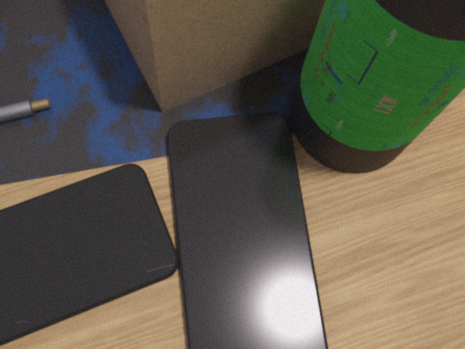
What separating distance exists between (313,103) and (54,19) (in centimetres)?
17.9

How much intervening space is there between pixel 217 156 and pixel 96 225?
0.078m

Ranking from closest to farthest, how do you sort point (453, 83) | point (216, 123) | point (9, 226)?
point (453, 83) → point (9, 226) → point (216, 123)

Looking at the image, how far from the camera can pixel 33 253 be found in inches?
12.19

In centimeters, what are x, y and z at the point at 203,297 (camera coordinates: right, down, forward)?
(-1.6, 6.6, 30.7)

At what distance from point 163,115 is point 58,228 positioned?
0.091 meters

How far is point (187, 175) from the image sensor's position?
32.7 cm

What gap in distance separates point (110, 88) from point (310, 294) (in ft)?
0.562

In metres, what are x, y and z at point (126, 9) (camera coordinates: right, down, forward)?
(-0.055, -0.086, 0.297)

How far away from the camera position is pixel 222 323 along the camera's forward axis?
0.303 meters

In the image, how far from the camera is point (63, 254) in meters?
0.310

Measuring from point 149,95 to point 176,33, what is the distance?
0.083 m

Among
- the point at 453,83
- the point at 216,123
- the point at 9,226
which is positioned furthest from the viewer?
the point at 216,123

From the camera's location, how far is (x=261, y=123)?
34.0 centimetres

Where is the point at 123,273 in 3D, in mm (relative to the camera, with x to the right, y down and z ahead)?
(-59, 53, 309)

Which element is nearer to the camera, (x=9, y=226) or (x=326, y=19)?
(x=326, y=19)

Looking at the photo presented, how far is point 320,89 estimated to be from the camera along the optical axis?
28.0cm

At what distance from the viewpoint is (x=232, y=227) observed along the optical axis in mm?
319

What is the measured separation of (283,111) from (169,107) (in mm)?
70

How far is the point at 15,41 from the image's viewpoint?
1.171 feet

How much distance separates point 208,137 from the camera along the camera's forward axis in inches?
13.19
